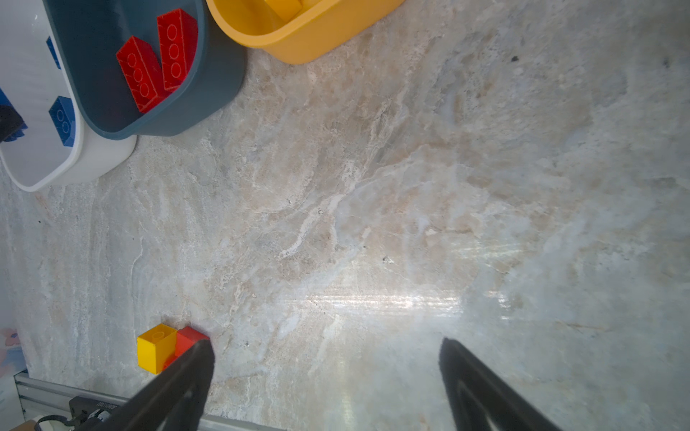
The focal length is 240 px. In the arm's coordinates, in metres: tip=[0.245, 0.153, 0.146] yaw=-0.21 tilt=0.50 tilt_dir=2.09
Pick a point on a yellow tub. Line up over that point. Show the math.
Yellow tub: at (327, 23)
Going straight down, the gripper lands at: (376, 259)
Gap right in the image ~ -0.028 m
Gap up in the image ~ 0.164 m
Image right, in the arm's axes = (cos(yaw), sin(yaw)) = (cos(-0.21), sin(-0.21)) = (0.978, -0.208)
Image up, in the arm's axes = (-sin(yaw), cos(yaw)) = (0.208, 0.978)
Move = gap right * image right + gap up * image up = -0.028 * (0.978, -0.208) + 0.164 * (0.208, 0.978) = (0.007, 0.166) m
New position = tip + move = (0.245, 0.153) + (0.007, 0.166) = (0.252, 0.319) m
Length of the move = sqrt(0.007**2 + 0.166**2) = 0.166 m
Already lined up (within 0.02 m)? 0.166 >= 0.02, so no
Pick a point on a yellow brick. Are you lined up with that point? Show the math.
Yellow brick: at (156, 340)
Going straight down, the gripper lands at: (376, 259)
Gap right in the image ~ -0.262 m
Gap up in the image ~ -0.113 m
Image right, in the arm's axes = (cos(yaw), sin(yaw)) = (cos(-0.21), sin(-0.21)) = (0.978, -0.208)
Image up, in the arm's axes = (-sin(yaw), cos(yaw)) = (0.208, 0.978)
Move = gap right * image right + gap up * image up = -0.262 * (0.978, -0.208) + (-0.113) * (0.208, 0.978) = (-0.280, -0.056) m
New position = tip + move = (0.245, 0.153) + (-0.280, -0.056) = (-0.035, 0.097) m
Length of the move = sqrt((-0.280)**2 + (-0.056)**2) = 0.286 m
Lined up (within 0.02 m)? 0.286 >= 0.02, so no
